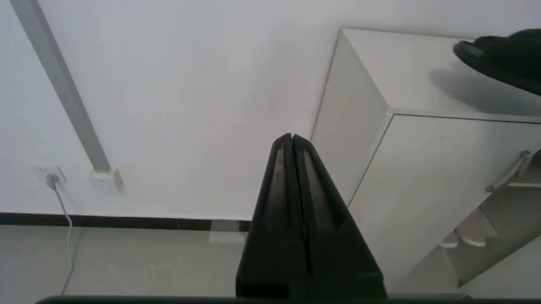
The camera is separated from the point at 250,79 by 62.4 cm.
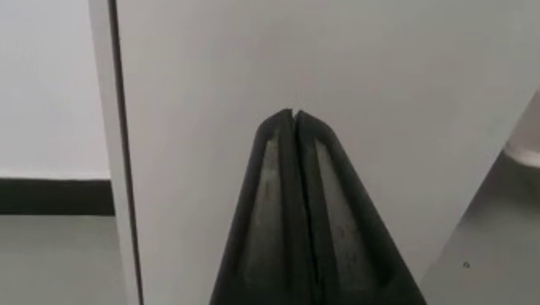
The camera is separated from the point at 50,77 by 60.8 cm.
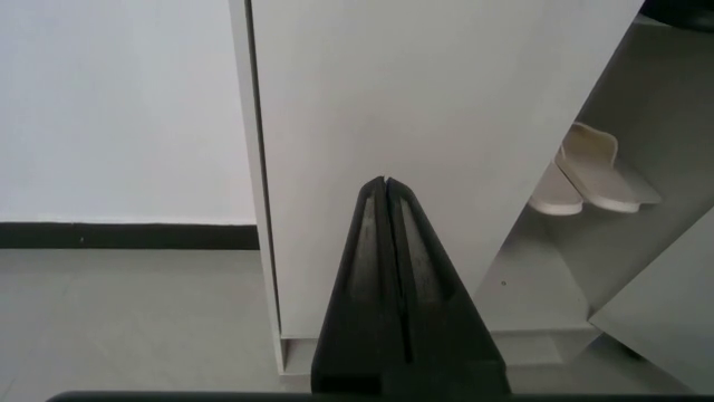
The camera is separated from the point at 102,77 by 51.8 cm.
